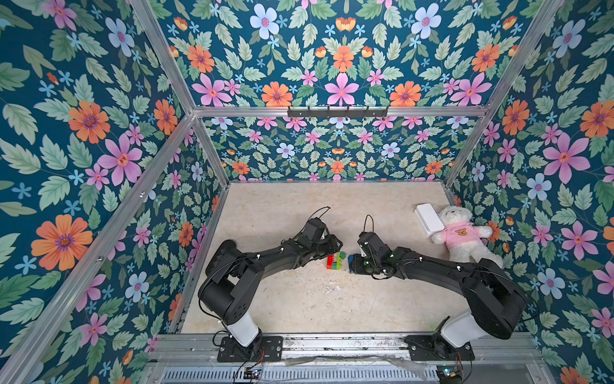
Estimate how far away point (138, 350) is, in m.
0.709
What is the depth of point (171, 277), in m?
0.863
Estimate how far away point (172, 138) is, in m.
0.827
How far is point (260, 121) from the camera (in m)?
0.996
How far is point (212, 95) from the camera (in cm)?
90.6
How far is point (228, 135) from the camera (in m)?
1.047
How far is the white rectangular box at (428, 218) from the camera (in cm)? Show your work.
Edges: (419, 204), (436, 231)
Actual size ≈ 13.9 cm
Size in pixels = √((436 - 419)² + (231 - 204)²) = 32 px
Focal length ≈ 230 px
Distance from the camera = focal length · actual size / size in pixels = 230 · 13.9 / 32 = 99.9 cm
